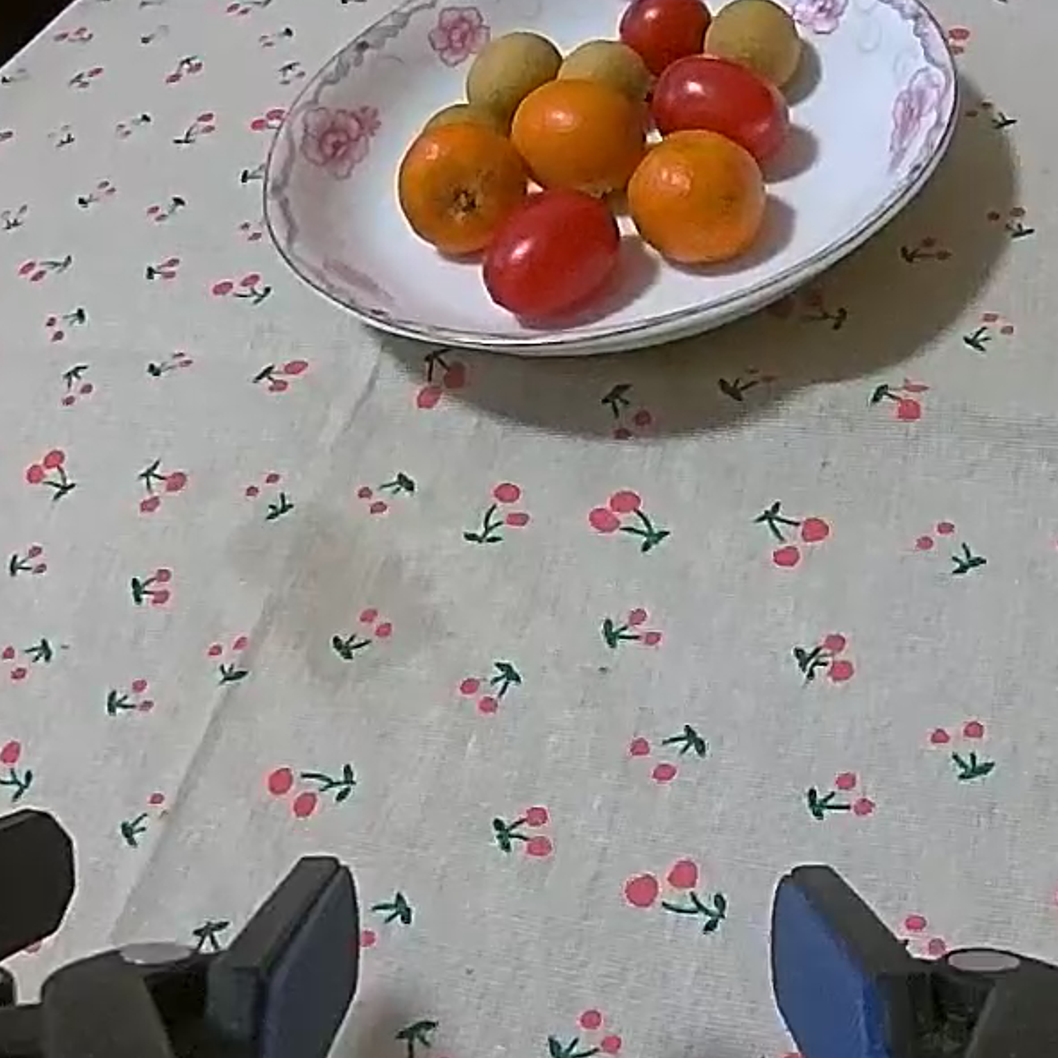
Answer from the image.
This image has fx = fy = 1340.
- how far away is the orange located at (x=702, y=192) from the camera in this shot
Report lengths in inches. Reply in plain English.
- I'd estimate 12.2 in.
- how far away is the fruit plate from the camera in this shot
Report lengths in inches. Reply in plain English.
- I'd estimate 13.4 in.
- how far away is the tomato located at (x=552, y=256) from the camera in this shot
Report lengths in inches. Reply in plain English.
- I'd estimate 12.4 in.
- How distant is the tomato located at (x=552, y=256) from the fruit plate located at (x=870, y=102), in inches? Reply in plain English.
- roughly 4.1 in
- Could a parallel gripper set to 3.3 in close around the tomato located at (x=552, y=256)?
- Yes.
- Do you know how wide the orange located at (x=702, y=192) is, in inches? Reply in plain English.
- 1.3 in wide.
